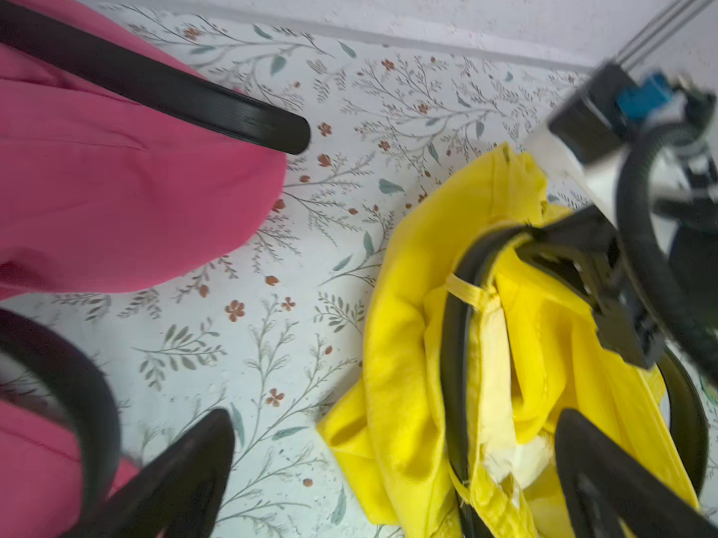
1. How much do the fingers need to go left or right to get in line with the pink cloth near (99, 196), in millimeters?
Left 202 mm.
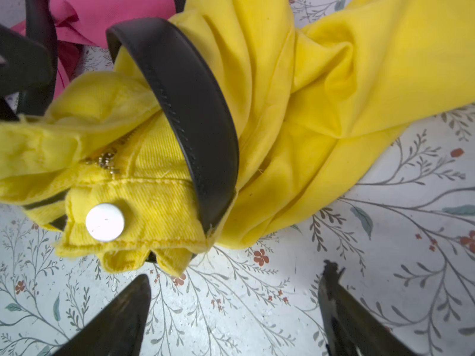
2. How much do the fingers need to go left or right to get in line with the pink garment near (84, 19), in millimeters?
Left 234 mm.
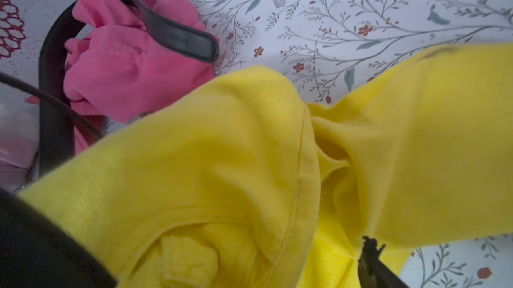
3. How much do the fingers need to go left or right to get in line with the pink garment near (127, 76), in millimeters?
Left 208 mm.
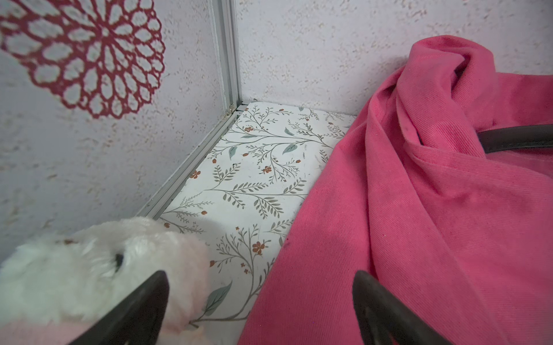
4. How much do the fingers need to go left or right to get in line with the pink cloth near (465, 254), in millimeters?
Right 181 mm.
